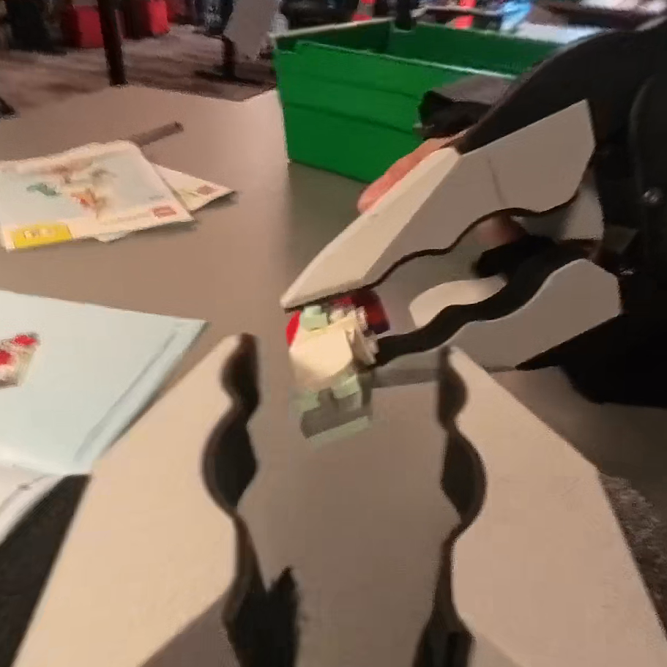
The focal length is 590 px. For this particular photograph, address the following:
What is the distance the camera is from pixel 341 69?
0.510 meters

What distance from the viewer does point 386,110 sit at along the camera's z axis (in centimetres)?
50.4

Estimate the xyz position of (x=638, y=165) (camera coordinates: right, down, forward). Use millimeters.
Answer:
(91, -48, 180)

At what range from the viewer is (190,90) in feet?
14.205

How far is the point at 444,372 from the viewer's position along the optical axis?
4.85 inches

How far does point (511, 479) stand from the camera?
0.090 meters

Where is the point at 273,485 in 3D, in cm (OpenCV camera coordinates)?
(-2.4, 6.3, 23.3)

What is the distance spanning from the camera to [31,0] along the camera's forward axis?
16.848 ft

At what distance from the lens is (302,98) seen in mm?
544

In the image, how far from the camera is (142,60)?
515.7 centimetres

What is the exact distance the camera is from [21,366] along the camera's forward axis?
29.2cm
